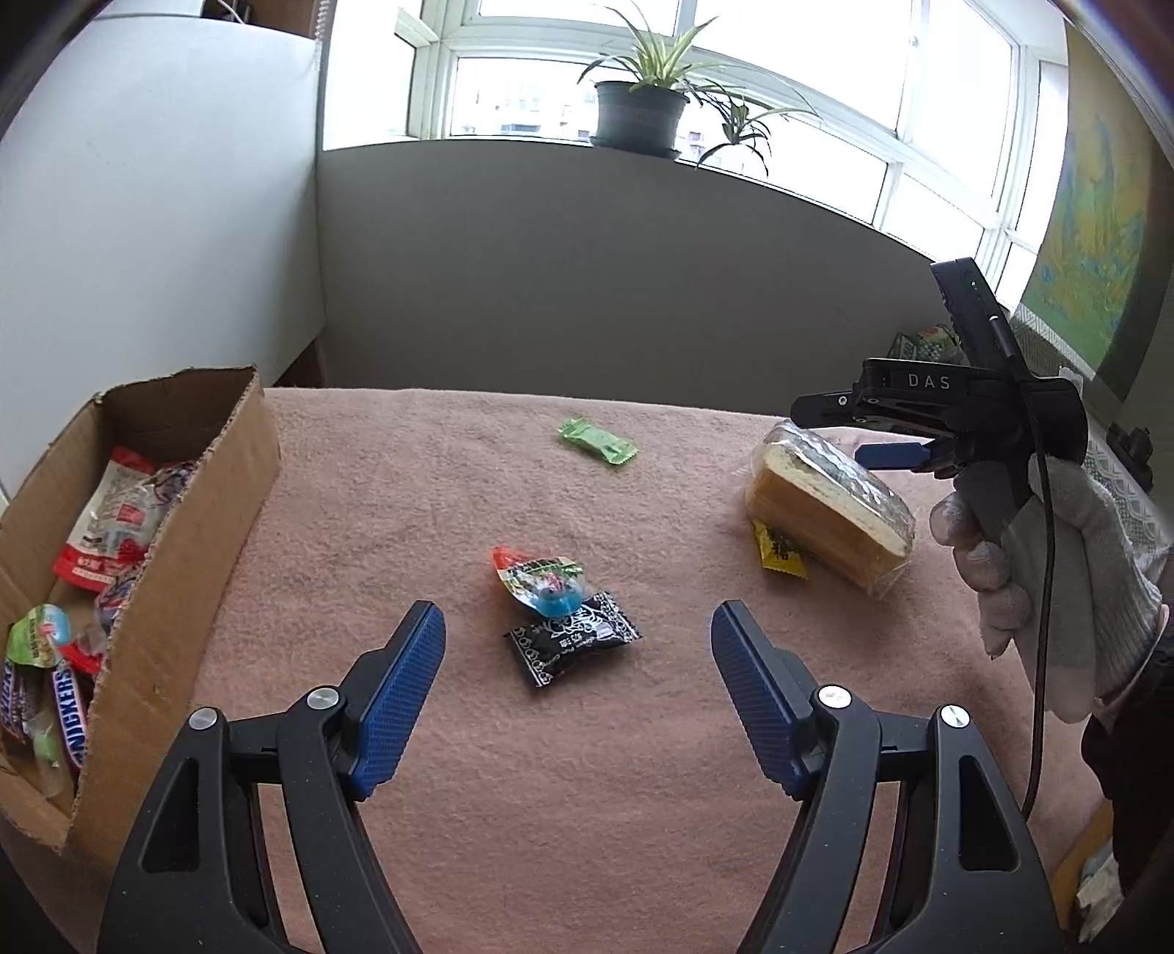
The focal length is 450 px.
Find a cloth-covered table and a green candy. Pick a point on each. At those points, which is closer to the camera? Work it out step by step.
Cloth-covered table: at (661, 808), depth ≈ 13.2 cm
Green candy: at (596, 441), depth ≈ 28.4 cm
Compare the depths: 13.2 < 28.4
Answer: cloth-covered table
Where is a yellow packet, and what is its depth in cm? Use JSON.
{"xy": [782, 547], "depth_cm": 23.3}
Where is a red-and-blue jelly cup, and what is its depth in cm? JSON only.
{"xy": [541, 584], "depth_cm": 18.2}
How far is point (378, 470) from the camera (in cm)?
24.3
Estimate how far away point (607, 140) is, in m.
0.548
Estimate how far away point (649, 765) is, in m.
0.146
